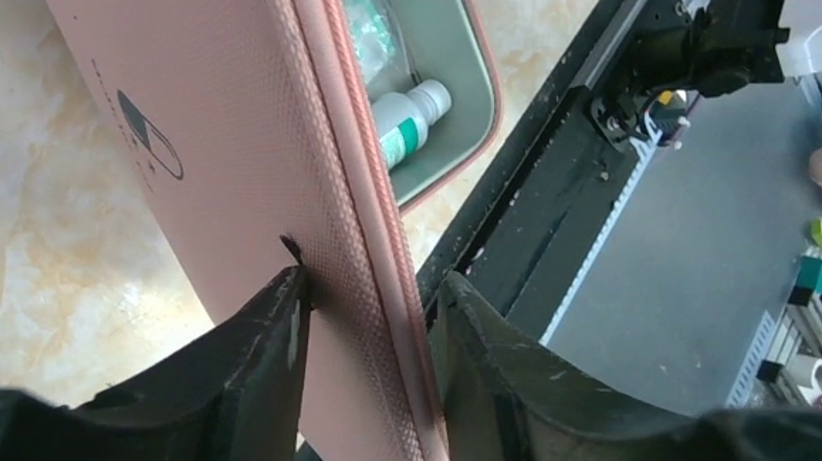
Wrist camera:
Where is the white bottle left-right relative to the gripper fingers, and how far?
My estimate is 2.5 centimeters right.
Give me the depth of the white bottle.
Roughly 42.5 centimeters from the viewpoint.
